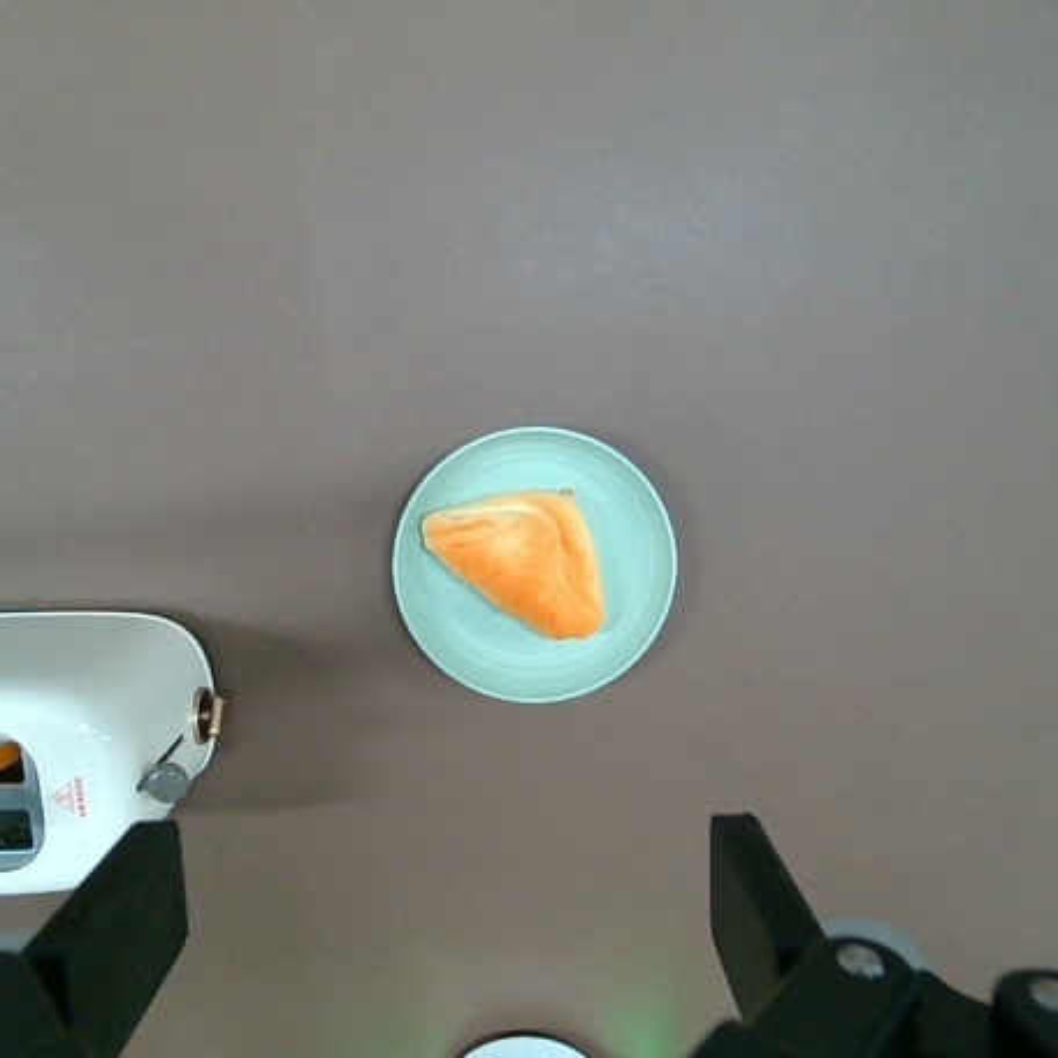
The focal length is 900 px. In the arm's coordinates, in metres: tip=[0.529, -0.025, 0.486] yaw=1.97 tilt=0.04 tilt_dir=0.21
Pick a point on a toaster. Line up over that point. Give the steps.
Toaster: pixel (107, 699)
Going straight down, the gripper lands at: (506, 462)
Gap right in the picture ≈ -0.236 m
Gap up in the picture ≈ -0.119 m
Picture right, in the arm's axes = (cos(yaw), sin(yaw)) = (cos(1.97), sin(1.97)) = (-0.389, 0.921)
Picture up, in the arm's axes = (-sin(yaw), cos(yaw)) = (-0.921, -0.389)
Move = gap right · picture right + gap up · picture up = -0.236 · (-0.389, 0.921) + (-0.119) · (-0.921, -0.389) = (0.201, -0.171) m
Goal = tip + move = (0.529, -0.025) + (0.201, -0.171) = (0.730, -0.196) m
Distance to move = √(0.201² + (-0.171)²) = 0.264 m
Lined up before moving (within 0.02 m)? 0.264 ≥ 0.02, so no
